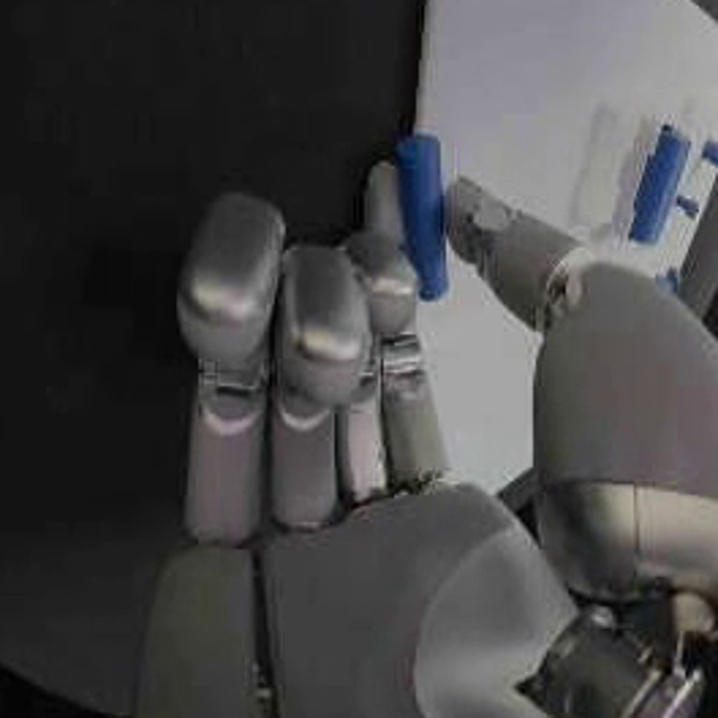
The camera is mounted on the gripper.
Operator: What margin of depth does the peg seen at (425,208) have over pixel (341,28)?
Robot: About 0.027 meters further away.
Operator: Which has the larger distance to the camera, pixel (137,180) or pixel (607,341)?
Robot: Probably pixel (137,180).
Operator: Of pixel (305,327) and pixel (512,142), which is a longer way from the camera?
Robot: Pixel (512,142), by depth.
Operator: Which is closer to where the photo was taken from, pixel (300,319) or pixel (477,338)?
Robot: Pixel (300,319) is closer to the camera.
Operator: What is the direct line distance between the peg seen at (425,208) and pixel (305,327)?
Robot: Around 0.072 meters, point to point.
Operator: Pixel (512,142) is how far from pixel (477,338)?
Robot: 0.090 meters or so.
